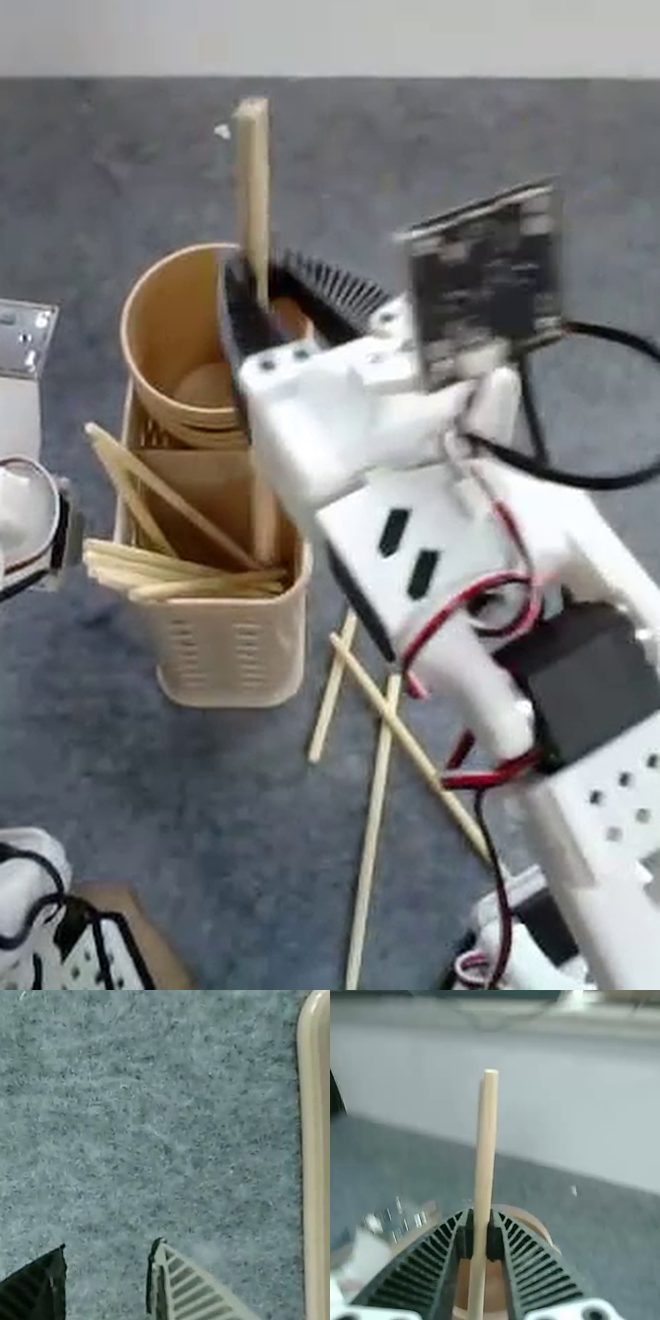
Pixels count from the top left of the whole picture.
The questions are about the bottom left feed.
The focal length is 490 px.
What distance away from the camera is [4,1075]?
14.9 centimetres

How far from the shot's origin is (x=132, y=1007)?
0.494ft

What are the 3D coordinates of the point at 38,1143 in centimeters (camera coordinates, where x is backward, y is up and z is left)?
(-15.1, 0.4, 3.9)

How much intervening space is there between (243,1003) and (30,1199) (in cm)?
8.7

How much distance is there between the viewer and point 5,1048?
148 millimetres

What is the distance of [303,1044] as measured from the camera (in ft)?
0.50

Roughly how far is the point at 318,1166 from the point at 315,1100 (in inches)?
0.76

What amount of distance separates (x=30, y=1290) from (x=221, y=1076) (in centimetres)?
8.5

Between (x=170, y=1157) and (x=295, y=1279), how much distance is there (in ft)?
0.18

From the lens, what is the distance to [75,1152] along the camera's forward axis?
152 mm

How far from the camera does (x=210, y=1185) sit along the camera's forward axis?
156mm

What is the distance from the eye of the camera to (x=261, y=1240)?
0.16m

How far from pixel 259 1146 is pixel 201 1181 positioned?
0.02m

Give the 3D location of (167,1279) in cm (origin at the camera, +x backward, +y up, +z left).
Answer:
(-11.6, -2.9, -0.1)

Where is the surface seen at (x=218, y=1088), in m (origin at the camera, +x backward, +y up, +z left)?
(-0.154, 0.020, -0.016)

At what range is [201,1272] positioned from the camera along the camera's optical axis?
0.390 ft

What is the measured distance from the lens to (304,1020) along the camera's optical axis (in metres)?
0.15
